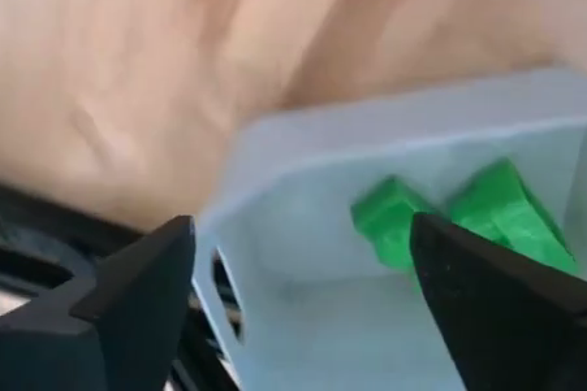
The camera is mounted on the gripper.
* **the green block at pixel column 385, row 208 left/right from fingers:** right 0.052 m
* **fingertip approach offset of the green block at pixel column 385, row 208:** 0.100 m
